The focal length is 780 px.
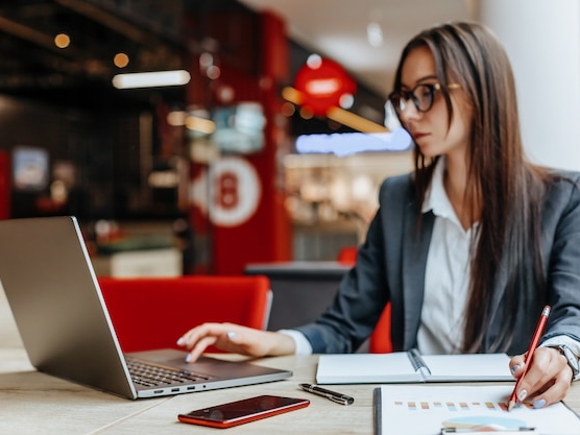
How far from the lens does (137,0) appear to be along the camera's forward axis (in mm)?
6381

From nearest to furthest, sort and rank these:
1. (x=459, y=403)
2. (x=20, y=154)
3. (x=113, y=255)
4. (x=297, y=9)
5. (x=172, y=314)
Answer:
(x=459, y=403), (x=172, y=314), (x=113, y=255), (x=297, y=9), (x=20, y=154)

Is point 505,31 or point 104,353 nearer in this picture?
point 104,353

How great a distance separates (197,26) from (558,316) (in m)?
6.65

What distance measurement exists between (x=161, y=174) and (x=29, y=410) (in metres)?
13.4

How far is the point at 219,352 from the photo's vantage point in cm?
217

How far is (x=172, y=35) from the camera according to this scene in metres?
7.24

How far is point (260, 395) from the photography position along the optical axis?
1227 millimetres

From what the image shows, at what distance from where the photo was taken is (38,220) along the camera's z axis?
126 cm

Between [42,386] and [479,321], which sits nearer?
[42,386]

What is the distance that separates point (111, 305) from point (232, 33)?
21.7 feet

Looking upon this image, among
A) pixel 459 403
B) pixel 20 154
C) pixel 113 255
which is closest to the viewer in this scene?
pixel 459 403

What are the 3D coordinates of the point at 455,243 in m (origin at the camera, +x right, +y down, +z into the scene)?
(0.39, 0.06, 1.83)

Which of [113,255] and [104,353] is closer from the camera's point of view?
[104,353]

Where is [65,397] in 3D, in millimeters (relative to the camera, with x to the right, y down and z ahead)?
(-375, 301, 1297)

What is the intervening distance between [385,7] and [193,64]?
7.75 feet

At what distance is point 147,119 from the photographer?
14.4 m

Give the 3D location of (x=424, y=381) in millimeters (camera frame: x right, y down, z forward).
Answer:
(225, 275, 1300)

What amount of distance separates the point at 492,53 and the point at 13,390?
1197 millimetres

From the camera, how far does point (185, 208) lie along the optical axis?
848 centimetres

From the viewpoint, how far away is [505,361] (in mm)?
1434

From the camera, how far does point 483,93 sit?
1.70 m

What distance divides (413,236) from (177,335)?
0.72 meters
